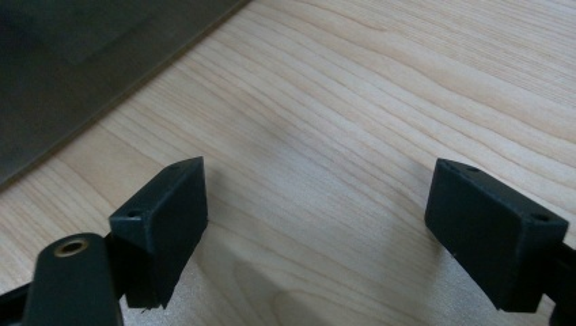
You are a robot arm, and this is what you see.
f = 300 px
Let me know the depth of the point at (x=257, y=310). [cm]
Roughly 8.8 centimetres.
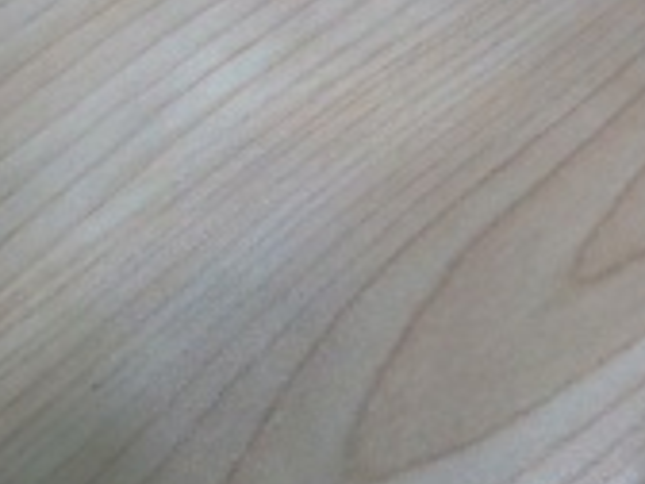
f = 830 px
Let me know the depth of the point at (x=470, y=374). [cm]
Roughly 10.1 centimetres.
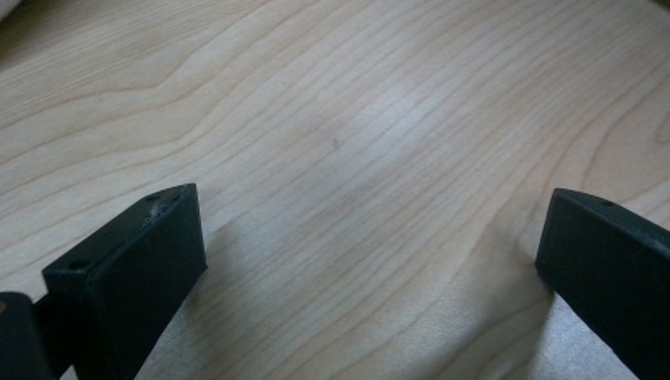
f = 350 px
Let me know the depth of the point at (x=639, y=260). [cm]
Roughly 6.1 centimetres.
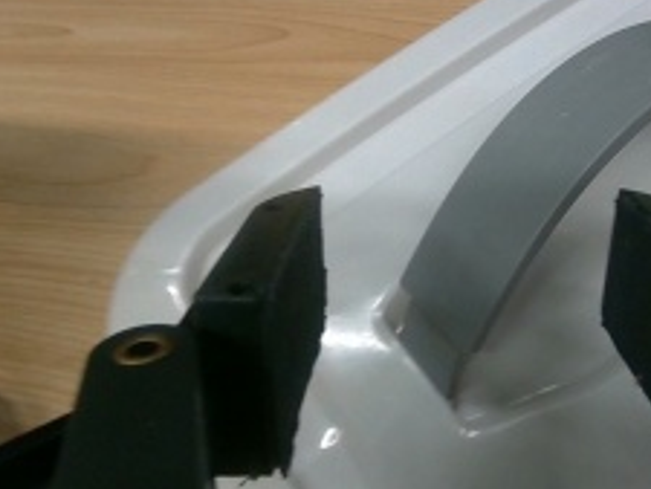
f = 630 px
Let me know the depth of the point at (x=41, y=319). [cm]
Roughly 18.8 centimetres.
